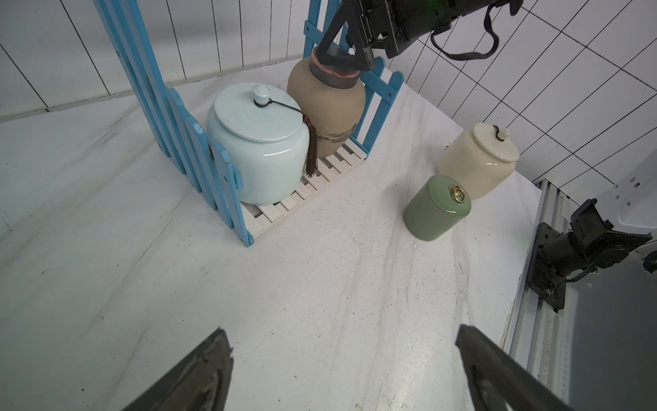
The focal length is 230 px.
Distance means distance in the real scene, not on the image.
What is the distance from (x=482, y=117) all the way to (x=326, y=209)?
0.592m

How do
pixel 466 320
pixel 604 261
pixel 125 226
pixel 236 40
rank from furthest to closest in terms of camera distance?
pixel 236 40, pixel 604 261, pixel 466 320, pixel 125 226

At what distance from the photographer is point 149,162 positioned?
330mm

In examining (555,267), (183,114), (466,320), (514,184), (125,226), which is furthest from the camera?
(514,184)

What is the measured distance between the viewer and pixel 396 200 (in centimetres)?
44.4

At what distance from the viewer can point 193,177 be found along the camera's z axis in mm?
312

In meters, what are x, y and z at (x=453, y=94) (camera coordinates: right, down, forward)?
(0.343, -0.315, 0.693)

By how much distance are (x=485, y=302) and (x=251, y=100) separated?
1.468 ft

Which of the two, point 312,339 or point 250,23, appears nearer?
point 312,339

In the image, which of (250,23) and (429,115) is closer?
(250,23)

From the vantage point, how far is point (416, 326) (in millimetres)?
327

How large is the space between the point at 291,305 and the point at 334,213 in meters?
0.150

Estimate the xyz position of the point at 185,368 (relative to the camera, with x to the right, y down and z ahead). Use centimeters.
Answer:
(-4.8, 4.7, 7.2)

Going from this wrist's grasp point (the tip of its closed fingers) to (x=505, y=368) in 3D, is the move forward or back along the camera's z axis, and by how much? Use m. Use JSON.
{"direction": "back", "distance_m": 0.026}

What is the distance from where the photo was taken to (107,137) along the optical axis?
0.329 m

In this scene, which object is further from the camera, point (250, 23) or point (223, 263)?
point (250, 23)

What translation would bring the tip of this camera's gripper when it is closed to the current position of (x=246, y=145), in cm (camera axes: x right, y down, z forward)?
(-10.0, -11.2, 15.2)

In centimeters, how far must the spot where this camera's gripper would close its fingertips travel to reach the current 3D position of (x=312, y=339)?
21.2

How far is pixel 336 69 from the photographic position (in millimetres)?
299

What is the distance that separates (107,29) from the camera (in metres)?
0.217

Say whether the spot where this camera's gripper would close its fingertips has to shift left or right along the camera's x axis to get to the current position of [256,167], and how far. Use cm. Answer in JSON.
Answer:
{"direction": "left", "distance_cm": 9.3}

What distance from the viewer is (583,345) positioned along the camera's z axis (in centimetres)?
39.5

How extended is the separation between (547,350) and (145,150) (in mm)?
686

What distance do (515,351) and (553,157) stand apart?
54.0cm

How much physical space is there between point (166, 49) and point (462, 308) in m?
0.646

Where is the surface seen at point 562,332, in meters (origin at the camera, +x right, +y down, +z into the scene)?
(0.383, 0.204, 0.396)

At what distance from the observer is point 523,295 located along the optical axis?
41.5 centimetres
